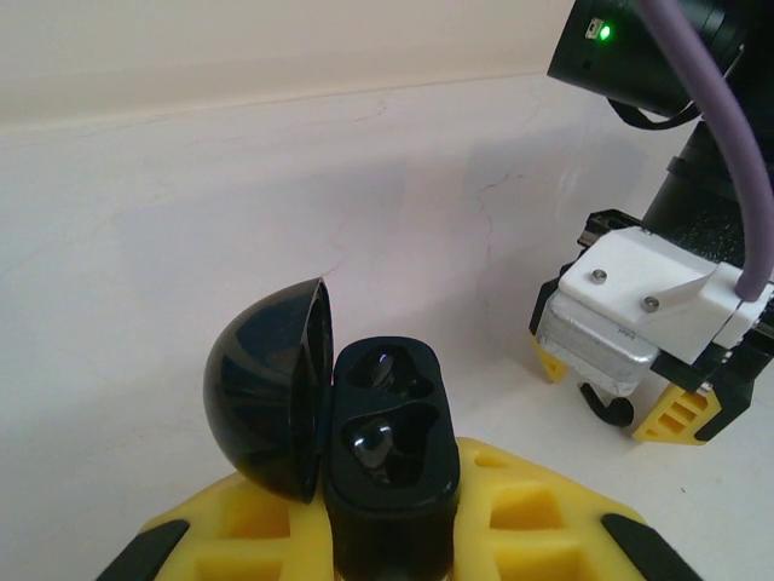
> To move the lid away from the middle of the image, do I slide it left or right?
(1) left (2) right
1
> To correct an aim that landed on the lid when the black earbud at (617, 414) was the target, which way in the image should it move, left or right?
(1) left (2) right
2
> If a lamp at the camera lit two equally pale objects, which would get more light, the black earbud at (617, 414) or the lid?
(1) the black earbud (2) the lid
2
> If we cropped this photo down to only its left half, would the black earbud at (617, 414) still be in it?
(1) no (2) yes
1
